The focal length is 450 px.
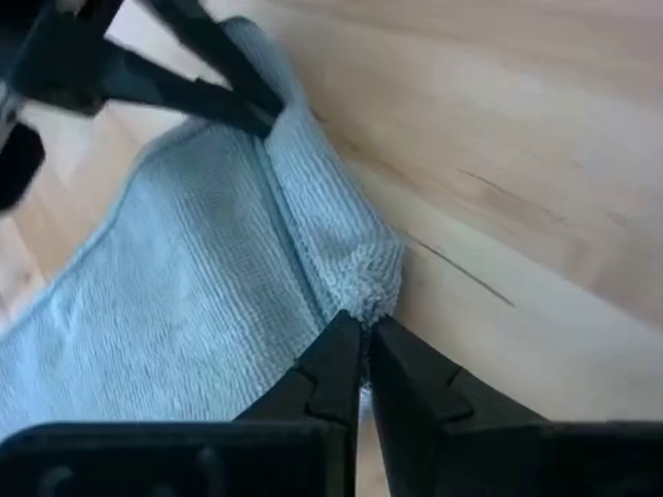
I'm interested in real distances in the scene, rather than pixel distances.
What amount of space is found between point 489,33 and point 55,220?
0.233 m

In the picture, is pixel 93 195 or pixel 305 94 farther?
pixel 93 195

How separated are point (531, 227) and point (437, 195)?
2.7cm

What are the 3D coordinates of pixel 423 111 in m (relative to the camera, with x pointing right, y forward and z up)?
(0.028, 0.138, 0.042)

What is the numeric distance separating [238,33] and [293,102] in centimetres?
3.4

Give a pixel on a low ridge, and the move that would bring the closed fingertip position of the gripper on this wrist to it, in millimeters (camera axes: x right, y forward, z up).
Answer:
(297, 193), offset (-19, 35, 38)

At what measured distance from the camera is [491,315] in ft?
0.364

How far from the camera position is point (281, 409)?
0.061 metres

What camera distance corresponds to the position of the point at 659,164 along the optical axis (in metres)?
0.101

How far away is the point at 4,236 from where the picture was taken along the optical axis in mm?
274

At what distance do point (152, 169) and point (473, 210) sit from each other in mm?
138

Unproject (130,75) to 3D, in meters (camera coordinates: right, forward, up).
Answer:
(-0.065, 0.143, 0.056)

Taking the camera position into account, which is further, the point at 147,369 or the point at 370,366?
the point at 147,369

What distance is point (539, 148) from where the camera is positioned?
0.382 feet

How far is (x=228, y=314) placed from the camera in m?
0.147

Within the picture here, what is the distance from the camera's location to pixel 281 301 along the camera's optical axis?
141 millimetres

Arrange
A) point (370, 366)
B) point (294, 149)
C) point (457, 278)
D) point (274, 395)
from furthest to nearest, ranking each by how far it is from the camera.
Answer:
1. point (294, 149)
2. point (457, 278)
3. point (370, 366)
4. point (274, 395)

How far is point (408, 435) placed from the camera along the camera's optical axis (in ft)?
0.232
